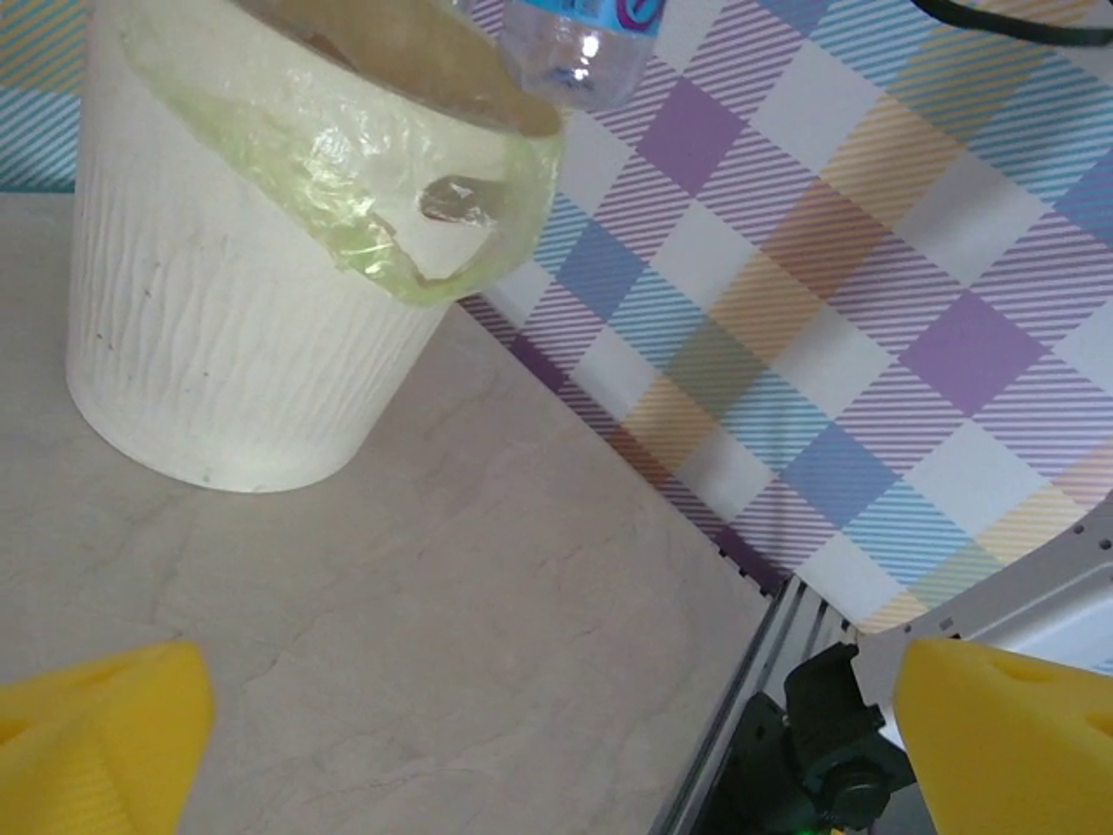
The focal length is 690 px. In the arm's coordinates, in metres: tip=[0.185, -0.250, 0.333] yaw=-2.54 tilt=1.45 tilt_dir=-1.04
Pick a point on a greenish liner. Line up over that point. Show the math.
Greenish liner: pixel (346, 181)
Where the gripper would land: below the picture
Offset right in the picture ≈ -0.079 m
Offset up in the picture ≈ 0.267 m
Picture right, in the arm's axes = (cos(yaw), sin(yaw)) = (cos(-2.54), sin(-2.54)) = (-0.824, -0.566)
Picture up, in the arm's axes = (-sin(yaw), cos(yaw)) = (0.566, -0.824)
Move = offset right · picture right + offset up · picture up = -0.079 · (-0.824, -0.566) + 0.267 · (0.566, -0.824) = (0.216, -0.175) m
Target = tip + move = (0.185, -0.250) + (0.216, -0.175) = (0.401, -0.425) m
Length of the move = √(0.216² + (-0.175)²) = 0.278 m
Lined up before the move (within 0.02 m)? 0.278 ≥ 0.02, so no
